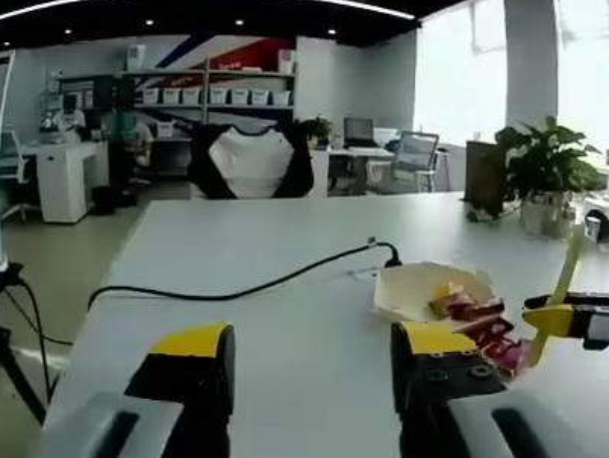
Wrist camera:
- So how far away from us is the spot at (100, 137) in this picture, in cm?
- 358.7 cm or so.
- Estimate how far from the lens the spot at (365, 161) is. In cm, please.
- About 304.1 cm from the camera.
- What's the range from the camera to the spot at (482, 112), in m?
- Maybe 2.779 m.
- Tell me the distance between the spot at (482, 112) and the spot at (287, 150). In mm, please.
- They're about 2643 mm apart.
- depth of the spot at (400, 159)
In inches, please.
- The spot at (400, 159) sits about 111.8 in away.
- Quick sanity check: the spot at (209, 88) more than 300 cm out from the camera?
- yes
